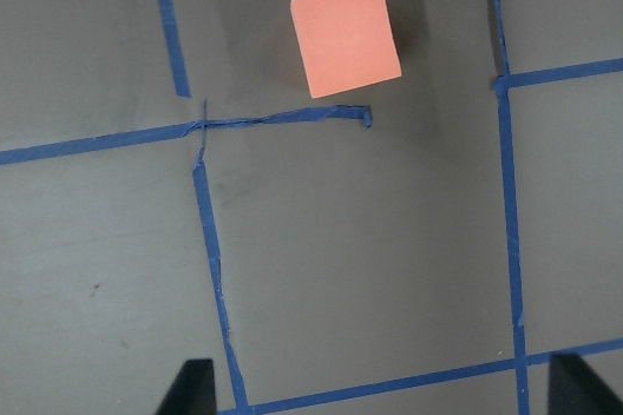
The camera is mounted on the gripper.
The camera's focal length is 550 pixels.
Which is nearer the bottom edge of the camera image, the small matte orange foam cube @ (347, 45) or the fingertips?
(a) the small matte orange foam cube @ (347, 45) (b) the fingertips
b
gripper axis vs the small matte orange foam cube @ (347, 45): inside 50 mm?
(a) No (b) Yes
a
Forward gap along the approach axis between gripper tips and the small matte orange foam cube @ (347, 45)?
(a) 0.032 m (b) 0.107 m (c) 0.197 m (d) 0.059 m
c
